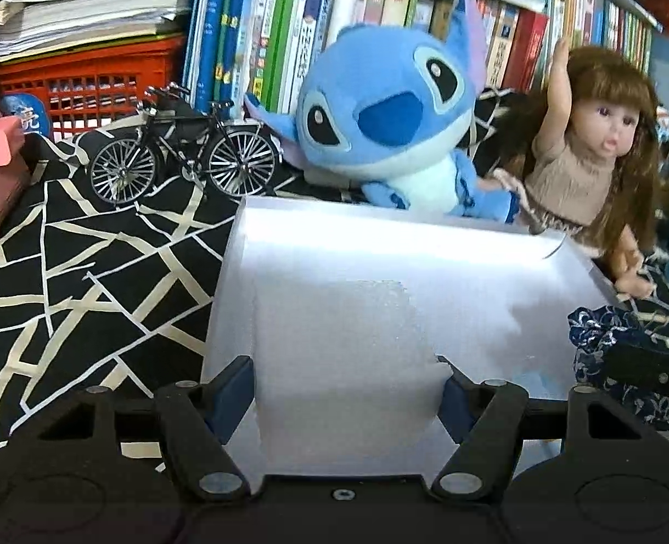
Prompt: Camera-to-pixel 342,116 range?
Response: Roughly 279 millimeters.

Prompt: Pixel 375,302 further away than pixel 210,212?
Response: Nope

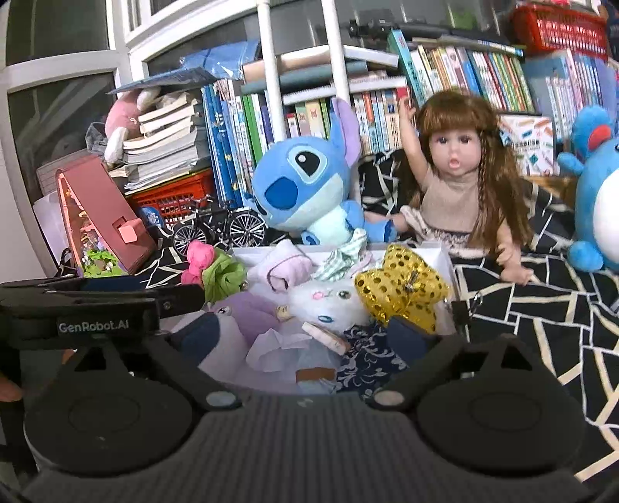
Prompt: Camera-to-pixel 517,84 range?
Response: Roughly 340 millimeters.

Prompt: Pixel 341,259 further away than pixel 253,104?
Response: Nope

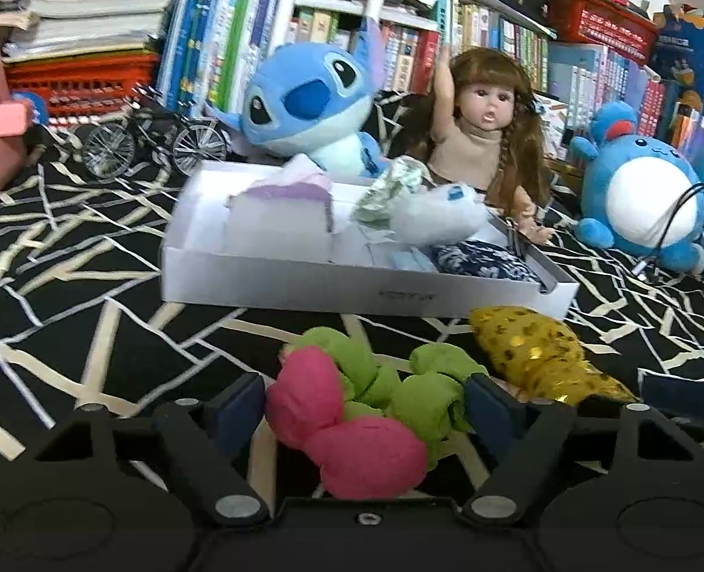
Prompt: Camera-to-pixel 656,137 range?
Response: Roughly 676 millimeters.

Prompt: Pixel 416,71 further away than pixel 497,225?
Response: Yep

